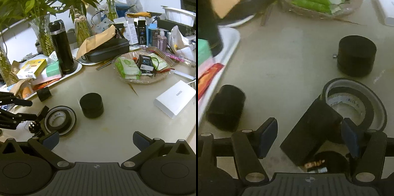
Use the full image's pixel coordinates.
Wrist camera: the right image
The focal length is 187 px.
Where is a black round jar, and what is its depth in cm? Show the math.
Position in the image: (357, 56)
Opposite edges: (337, 52), (374, 60)
Size in pixels = √((374 - 337)² + (60 - 52)²) = 38 px
Actual size ≈ 5.5 cm
Depth = focal length · actual size / size in pixels = 187 · 5.5 / 38 = 27.1 cm
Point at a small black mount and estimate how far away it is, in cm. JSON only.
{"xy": [326, 160], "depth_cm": 17.1}
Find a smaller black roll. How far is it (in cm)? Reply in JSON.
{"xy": [226, 107], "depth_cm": 19.7}
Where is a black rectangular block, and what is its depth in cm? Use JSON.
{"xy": [311, 133], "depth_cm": 17.7}
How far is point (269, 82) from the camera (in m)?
0.275
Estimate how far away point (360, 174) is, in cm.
6.2
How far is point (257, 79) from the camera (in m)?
0.280
